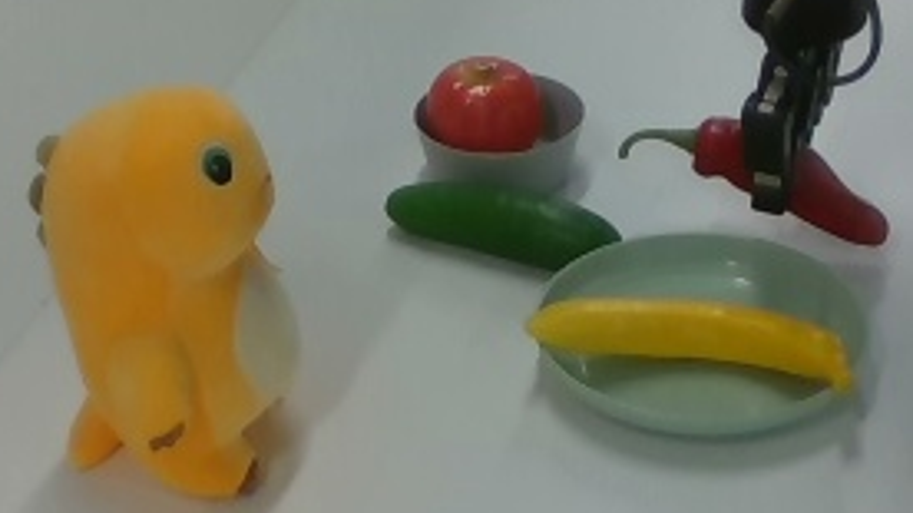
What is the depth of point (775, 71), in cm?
121.5
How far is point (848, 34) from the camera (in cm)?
119.9
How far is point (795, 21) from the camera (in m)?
1.19
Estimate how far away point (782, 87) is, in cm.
120.8
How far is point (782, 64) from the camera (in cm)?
121.2
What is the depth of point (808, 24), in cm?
119.0
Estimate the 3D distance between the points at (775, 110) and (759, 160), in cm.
5.1
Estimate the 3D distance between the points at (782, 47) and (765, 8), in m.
0.03
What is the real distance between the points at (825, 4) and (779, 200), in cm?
14.1
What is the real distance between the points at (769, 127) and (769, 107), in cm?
1.4
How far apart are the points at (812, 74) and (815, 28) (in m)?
0.04
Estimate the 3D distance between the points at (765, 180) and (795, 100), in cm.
6.1
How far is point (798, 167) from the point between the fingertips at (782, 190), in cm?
2.1
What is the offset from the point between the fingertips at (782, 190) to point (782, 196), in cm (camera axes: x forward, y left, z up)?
-2.7, 0.6, -0.7
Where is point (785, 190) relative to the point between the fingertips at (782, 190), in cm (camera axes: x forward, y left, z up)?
-3.1, 0.5, -0.3
